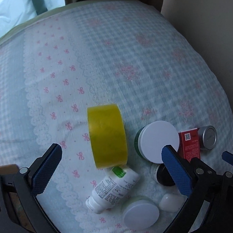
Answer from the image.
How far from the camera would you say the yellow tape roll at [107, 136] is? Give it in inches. 5.2
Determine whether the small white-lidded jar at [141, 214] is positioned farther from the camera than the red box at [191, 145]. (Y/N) N
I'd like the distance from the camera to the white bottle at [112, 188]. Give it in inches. 6.2
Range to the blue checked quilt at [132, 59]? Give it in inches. 9.7
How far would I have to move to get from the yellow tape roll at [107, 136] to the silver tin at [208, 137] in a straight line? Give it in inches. 8.0
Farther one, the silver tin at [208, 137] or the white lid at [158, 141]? silver tin
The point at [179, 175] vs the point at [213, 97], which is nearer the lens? point at [179, 175]
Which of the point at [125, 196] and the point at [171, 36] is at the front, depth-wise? point at [125, 196]
